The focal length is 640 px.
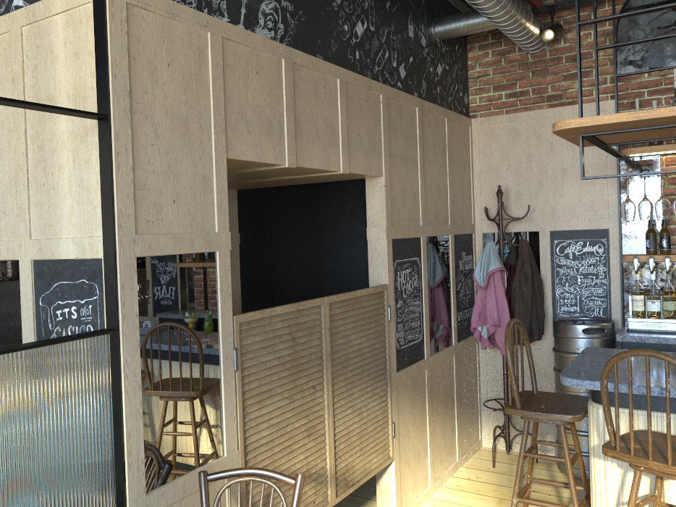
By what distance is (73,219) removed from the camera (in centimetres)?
204

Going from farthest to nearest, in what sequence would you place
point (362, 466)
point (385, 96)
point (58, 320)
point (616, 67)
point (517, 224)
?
point (517, 224), point (616, 67), point (385, 96), point (362, 466), point (58, 320)

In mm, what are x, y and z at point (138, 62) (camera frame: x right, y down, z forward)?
(-651, -623, 2024)

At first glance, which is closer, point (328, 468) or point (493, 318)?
point (328, 468)

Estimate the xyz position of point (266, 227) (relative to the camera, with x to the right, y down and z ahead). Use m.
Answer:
(-0.59, -0.21, 5.20)

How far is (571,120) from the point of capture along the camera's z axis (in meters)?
3.01

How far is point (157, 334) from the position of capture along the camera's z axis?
6.85 feet

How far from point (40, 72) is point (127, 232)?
2.20 ft

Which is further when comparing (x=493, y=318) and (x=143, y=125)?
(x=493, y=318)

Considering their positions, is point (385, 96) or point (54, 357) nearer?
point (54, 357)

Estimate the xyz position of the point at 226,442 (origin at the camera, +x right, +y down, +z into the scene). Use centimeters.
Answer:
(-42, 71, 238)

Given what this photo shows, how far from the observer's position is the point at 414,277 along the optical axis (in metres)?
3.98

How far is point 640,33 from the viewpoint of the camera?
14.5 ft

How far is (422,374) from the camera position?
407 centimetres

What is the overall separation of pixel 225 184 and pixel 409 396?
2.05 m

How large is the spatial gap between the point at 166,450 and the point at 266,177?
5.25 ft

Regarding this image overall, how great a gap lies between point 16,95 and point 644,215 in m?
2.78

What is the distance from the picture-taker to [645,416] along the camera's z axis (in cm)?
304

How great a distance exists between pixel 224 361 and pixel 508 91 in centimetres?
341

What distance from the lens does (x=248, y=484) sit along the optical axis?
99.1 inches

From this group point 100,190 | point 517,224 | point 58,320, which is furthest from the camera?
point 517,224

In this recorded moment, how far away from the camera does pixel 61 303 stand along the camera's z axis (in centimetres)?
209

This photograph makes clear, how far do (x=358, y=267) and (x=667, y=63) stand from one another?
96.8 inches
